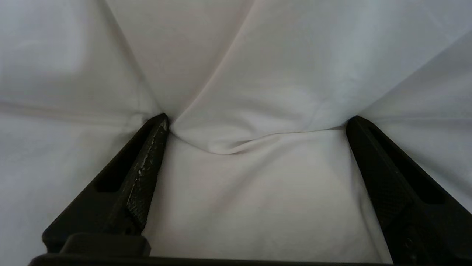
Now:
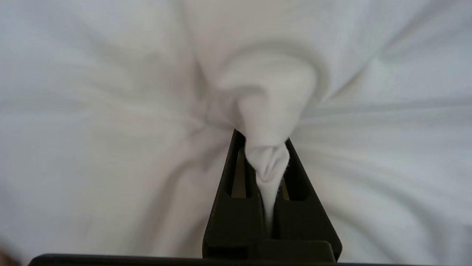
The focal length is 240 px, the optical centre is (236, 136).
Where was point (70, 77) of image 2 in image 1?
out of view
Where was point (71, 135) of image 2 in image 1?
out of view
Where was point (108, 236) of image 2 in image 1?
out of view
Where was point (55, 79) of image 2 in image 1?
out of view
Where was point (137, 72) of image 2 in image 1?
out of view
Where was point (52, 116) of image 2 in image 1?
out of view
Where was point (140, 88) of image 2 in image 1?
out of view
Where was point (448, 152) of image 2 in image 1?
out of view
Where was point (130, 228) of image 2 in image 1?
out of view
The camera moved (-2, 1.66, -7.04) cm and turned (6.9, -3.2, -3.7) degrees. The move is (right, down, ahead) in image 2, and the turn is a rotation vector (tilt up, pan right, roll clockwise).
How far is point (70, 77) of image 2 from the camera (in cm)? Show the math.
Same point in image 1: out of view, so can't triangulate
Depth by eye ~ 15.3 cm
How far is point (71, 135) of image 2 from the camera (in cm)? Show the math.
Same point in image 1: out of view, so can't triangulate
Depth by eye ~ 16.4 cm
